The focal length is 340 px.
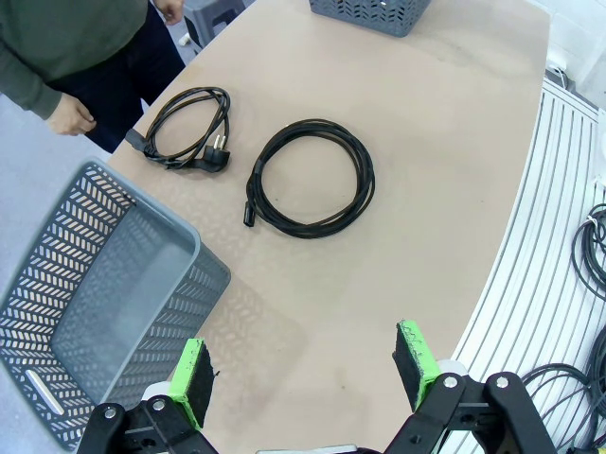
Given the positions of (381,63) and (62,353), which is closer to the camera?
(62,353)

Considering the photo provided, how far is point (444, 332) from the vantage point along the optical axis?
38.0cm

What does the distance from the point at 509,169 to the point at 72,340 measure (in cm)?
69.4

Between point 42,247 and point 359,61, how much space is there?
21.72 inches

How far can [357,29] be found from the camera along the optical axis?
1.756 ft

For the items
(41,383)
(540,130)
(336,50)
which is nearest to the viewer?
(41,383)

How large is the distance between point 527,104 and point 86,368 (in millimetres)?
813

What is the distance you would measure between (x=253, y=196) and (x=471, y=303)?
0.310 m

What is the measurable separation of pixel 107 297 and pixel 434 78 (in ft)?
1.993

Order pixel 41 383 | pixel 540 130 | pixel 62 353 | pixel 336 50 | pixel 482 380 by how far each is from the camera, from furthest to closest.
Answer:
pixel 540 130 > pixel 336 50 > pixel 482 380 > pixel 62 353 > pixel 41 383

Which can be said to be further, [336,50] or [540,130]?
[540,130]

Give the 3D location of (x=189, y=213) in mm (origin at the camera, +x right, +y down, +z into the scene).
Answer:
(-166, -43, 453)

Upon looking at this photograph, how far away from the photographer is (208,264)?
33.5 centimetres

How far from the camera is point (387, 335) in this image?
15.17 inches

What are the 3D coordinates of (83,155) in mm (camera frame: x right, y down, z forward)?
(-1212, -475, 1519)

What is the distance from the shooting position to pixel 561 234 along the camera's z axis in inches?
21.41

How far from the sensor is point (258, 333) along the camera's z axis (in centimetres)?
39.9

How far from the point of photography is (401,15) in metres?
0.474

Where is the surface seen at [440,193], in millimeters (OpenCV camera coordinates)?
(176, -68, 431)

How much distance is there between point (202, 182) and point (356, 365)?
1.057ft

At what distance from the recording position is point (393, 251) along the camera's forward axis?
0.414 metres

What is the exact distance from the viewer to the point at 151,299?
42.1cm

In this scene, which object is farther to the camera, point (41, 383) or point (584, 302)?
point (584, 302)
